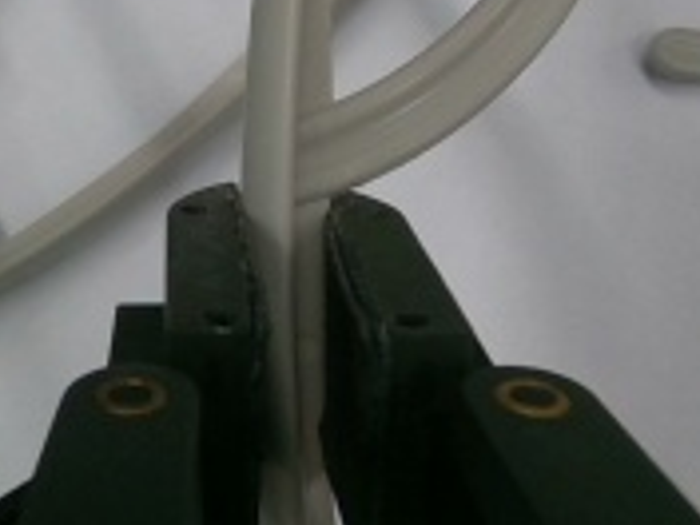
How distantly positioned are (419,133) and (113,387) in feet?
0.14

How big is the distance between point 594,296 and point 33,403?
12.6 centimetres

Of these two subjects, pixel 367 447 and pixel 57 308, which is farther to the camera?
pixel 57 308

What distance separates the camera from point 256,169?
3.22 inches

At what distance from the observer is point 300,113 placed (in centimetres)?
8.3

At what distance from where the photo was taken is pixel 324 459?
0.09m

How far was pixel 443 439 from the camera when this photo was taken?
73 millimetres

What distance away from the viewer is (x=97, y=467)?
0.196ft

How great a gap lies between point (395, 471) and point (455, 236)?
127 mm

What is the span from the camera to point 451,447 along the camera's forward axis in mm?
72

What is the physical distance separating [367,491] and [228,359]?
16 mm

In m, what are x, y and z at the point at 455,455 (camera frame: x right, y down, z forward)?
(0.008, 0.015, 0.071)

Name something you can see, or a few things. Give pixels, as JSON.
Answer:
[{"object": "grey hanger", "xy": [276, 105]}]

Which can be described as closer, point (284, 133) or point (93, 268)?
point (284, 133)

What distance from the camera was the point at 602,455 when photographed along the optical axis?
6.6 cm

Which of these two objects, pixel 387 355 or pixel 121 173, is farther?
pixel 121 173

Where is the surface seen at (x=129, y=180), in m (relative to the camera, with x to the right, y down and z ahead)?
(-0.050, -0.018, 0.191)

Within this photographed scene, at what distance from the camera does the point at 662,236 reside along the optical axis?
0.20 meters
